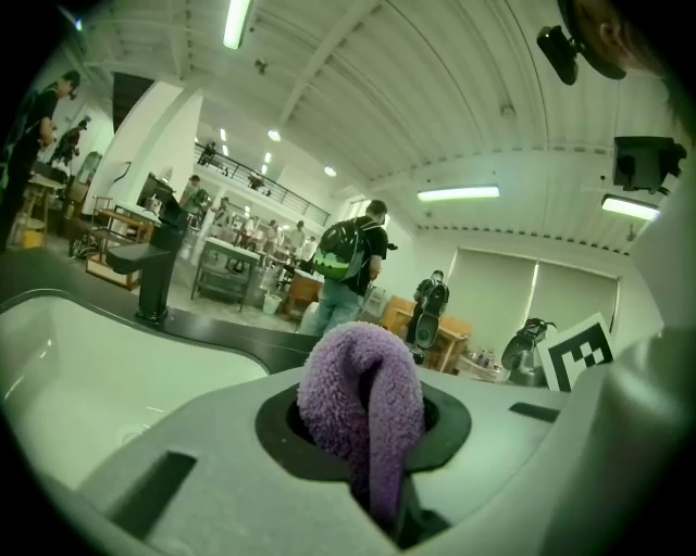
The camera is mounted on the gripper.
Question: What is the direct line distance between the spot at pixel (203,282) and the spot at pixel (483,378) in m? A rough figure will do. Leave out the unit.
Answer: 4.6

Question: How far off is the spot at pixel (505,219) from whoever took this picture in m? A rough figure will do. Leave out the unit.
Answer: 2.3

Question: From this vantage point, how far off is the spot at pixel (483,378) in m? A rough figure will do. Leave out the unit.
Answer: 2.2

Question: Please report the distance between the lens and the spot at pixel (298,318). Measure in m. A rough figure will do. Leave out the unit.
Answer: 2.5

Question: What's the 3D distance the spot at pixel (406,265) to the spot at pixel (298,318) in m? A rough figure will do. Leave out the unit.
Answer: 3.1

